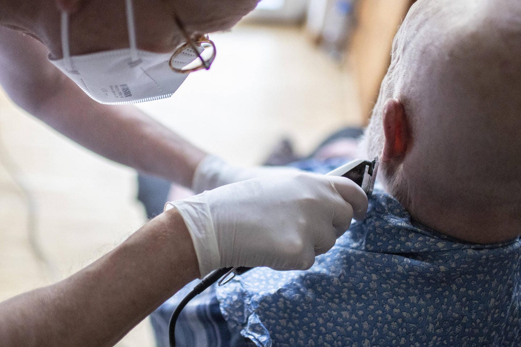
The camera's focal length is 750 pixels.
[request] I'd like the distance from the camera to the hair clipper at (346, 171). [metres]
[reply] About 0.668 m.
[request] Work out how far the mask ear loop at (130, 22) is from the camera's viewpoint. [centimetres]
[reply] About 58.6 cm.
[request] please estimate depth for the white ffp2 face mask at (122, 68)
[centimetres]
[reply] About 63.3 cm.
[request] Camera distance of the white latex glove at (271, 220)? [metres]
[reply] About 0.627 m.
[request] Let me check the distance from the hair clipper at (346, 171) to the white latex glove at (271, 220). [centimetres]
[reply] About 9.0 cm.
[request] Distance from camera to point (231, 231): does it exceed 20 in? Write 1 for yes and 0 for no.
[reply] 1
